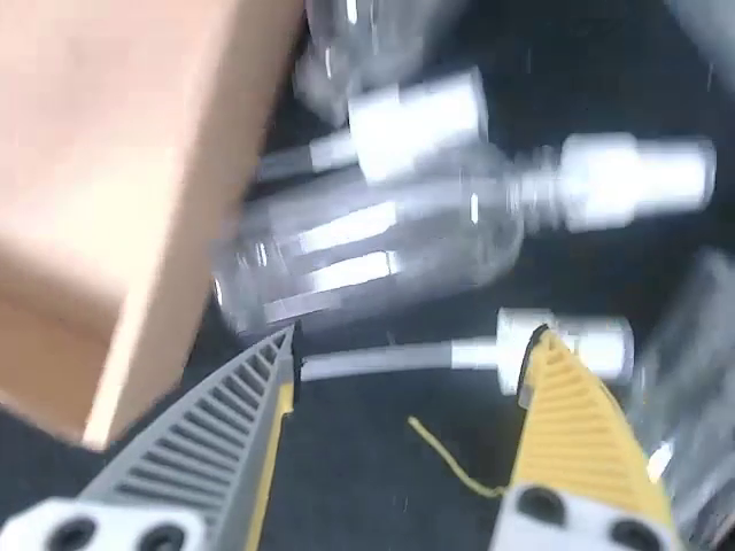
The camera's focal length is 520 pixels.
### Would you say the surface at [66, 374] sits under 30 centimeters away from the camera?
Yes

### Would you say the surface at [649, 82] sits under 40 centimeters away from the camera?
Yes

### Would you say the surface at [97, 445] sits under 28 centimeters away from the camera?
Yes

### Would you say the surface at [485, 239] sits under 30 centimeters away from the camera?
Yes

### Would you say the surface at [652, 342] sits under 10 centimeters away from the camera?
No

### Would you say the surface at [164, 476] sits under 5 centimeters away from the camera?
No

